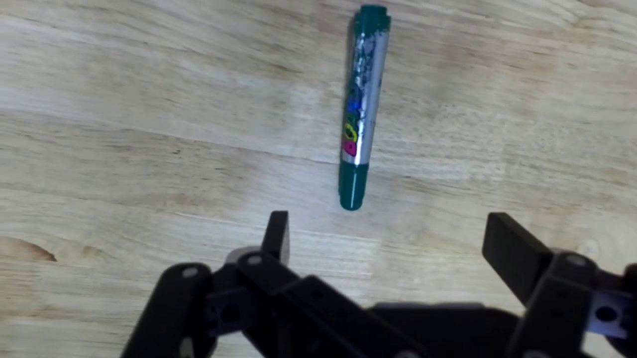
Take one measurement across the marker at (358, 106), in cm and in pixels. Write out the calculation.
True span ≈ 1.9 cm
Opposite edges: (343, 105), (377, 109)
Apparent span = sqrt((377 - 343)^2 + (109 - 105)^2) = 34 px
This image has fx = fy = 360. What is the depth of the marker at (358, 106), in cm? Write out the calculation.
Depth = focal length * true span / apparent span = 360 * 1.9 / 34 = 20.1 cm
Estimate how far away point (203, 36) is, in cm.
20.2
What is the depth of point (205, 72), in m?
0.210
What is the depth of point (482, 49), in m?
0.215
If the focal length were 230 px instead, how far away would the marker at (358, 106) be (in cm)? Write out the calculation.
Depth = focal length * true span / apparent span = 230 * 1.9 / 34 = 12.9 cm
